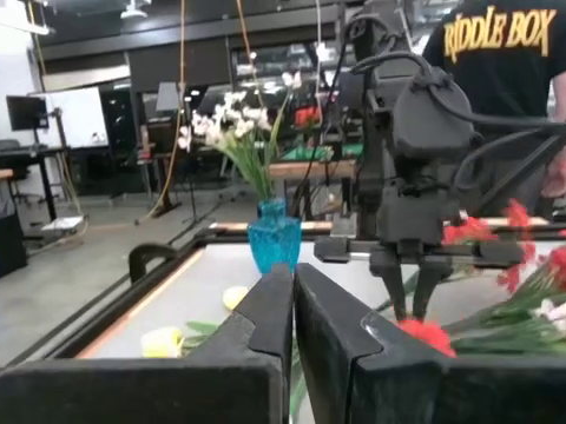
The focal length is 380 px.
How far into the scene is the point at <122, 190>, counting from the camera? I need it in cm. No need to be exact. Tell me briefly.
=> 521 centimetres, roughly.
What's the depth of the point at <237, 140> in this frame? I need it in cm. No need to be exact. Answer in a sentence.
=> Its depth is about 58 centimetres.
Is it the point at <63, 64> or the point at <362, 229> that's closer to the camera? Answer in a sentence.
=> The point at <362, 229> is in front.
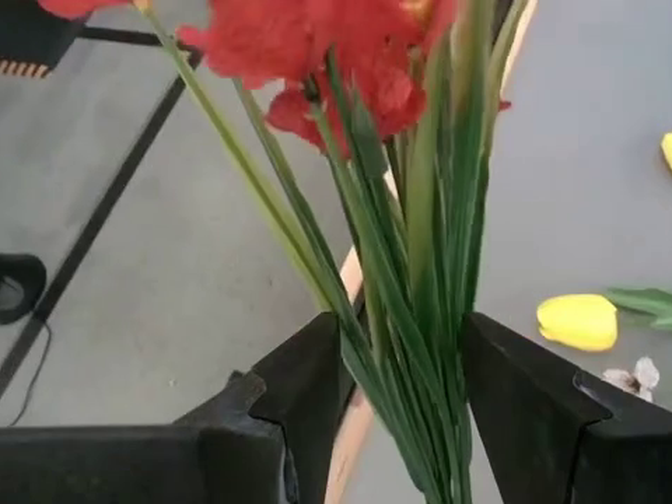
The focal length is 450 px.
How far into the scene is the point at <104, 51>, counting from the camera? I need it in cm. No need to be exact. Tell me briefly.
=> 208 centimetres, roughly.
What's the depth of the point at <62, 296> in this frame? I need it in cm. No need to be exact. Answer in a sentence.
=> Its depth is about 156 centimetres.
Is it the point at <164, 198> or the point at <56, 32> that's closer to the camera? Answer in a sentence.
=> The point at <164, 198> is in front.
